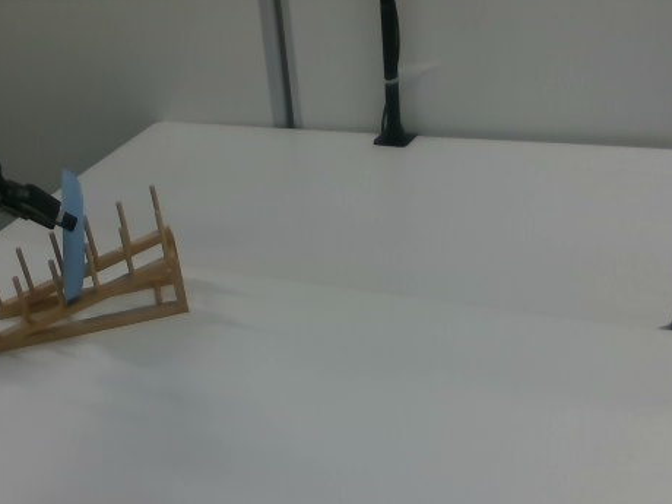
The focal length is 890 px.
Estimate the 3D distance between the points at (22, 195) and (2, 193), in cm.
2.8
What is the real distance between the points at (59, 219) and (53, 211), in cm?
2.8
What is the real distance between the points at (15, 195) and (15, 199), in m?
0.009
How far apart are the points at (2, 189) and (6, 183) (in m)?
0.010
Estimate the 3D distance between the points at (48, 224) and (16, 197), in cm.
11.3
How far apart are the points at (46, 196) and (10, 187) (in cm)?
4.5
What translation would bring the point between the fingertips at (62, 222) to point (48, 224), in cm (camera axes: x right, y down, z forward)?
-2.2, 0.1, 1.3
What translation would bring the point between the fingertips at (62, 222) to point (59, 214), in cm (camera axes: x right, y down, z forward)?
0.6, -0.7, -4.3
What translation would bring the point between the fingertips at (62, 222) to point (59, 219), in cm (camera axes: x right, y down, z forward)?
0.7, 0.1, -4.6
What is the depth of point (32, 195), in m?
1.141
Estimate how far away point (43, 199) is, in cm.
115.6
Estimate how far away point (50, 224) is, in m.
1.265
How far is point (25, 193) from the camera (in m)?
1.136
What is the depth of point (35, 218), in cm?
124.8
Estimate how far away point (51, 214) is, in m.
1.176
